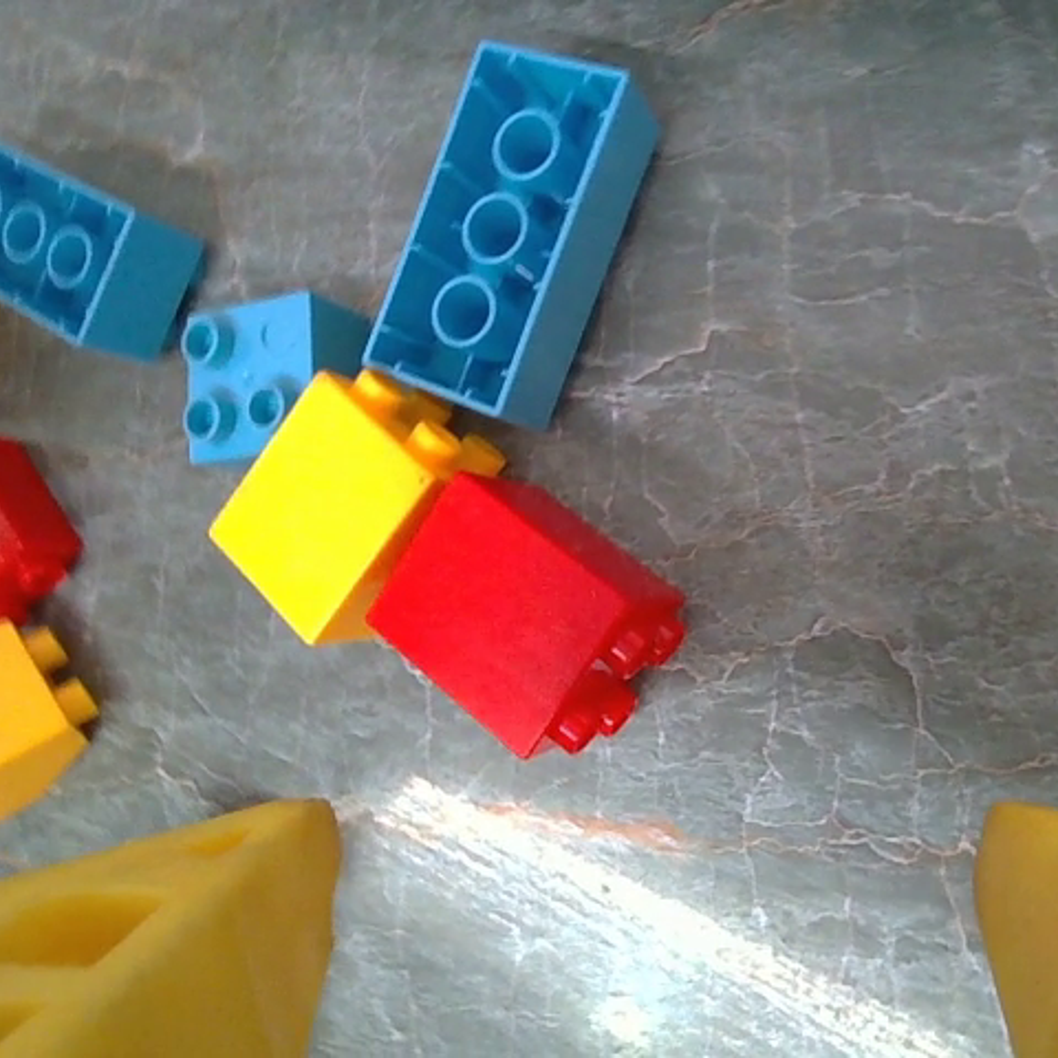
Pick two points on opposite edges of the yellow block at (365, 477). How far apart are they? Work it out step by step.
Actual size ≈ 4.7 cm
Opposite edges: (269, 603), (428, 397)
Apparent size = √((428 - 269)² + (603 - 397)²) = 260 px
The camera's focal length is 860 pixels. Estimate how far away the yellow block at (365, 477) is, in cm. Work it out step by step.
Depth = focal length · actual size / apparent size = 860 · 4.7 / 260 = 15.5 cm
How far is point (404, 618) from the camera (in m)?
0.146
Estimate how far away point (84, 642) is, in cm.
20.9
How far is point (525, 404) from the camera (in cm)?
15.8
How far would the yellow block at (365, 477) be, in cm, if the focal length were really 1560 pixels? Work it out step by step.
Depth = focal length · actual size / apparent size = 1560 · 4.7 / 260 = 28.2 cm
